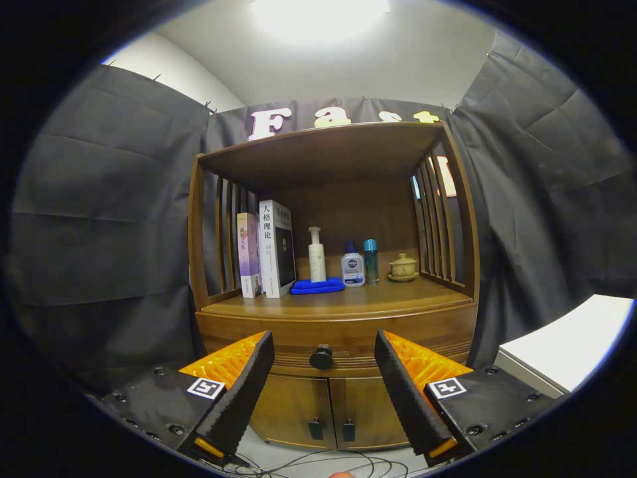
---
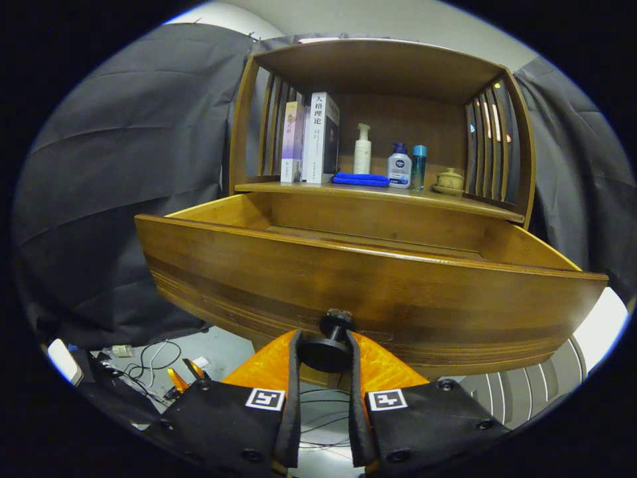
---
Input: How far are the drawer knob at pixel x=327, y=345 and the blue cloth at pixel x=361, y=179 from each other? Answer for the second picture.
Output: approx. 45.5 cm
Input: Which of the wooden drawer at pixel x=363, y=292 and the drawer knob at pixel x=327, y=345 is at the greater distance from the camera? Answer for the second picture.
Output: the wooden drawer
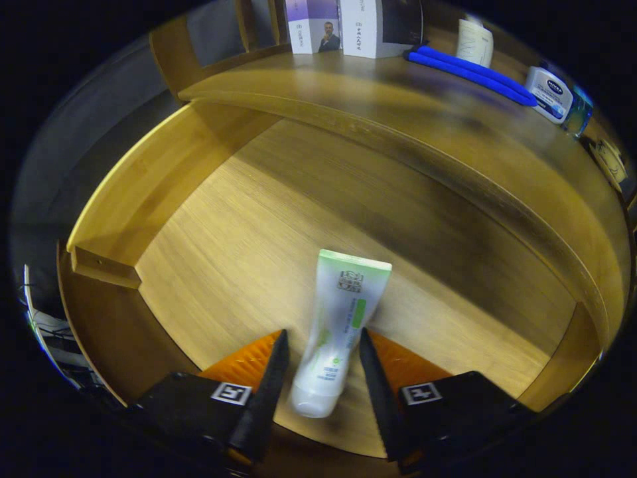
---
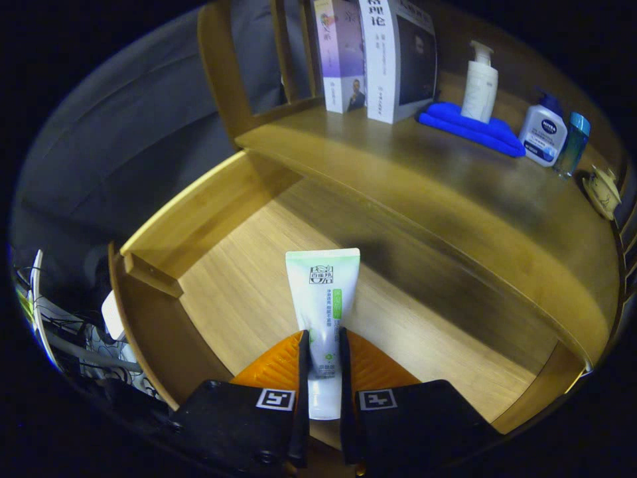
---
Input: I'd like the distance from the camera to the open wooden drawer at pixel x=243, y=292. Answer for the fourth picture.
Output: approx. 21.7 cm
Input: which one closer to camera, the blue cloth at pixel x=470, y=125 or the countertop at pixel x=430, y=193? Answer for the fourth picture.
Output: the countertop
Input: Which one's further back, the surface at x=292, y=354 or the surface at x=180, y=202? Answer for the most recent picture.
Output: the surface at x=180, y=202
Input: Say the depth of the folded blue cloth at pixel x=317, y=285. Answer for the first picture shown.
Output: approx. 52.6 cm
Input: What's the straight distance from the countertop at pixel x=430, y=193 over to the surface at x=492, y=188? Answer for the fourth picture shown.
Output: approx. 6.7 cm
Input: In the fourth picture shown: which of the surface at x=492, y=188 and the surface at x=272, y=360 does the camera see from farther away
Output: the surface at x=492, y=188
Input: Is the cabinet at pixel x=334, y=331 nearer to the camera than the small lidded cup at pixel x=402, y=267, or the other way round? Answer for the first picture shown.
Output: the cabinet
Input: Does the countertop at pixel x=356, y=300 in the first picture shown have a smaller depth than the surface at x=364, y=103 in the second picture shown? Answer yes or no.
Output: yes
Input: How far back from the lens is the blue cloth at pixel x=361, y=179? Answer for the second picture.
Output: approx. 48.8 cm
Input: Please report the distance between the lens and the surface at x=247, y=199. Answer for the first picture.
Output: approx. 66.5 cm
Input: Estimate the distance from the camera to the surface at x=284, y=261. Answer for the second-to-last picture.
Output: approx. 16.6 cm
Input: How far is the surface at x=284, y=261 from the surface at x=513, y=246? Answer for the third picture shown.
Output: approx. 22.5 cm
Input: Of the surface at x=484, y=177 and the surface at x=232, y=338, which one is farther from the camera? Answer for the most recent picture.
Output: the surface at x=232, y=338
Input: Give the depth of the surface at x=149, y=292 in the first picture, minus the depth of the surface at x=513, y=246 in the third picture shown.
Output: 51.4 cm
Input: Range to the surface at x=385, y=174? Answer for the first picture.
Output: approx. 63.6 cm
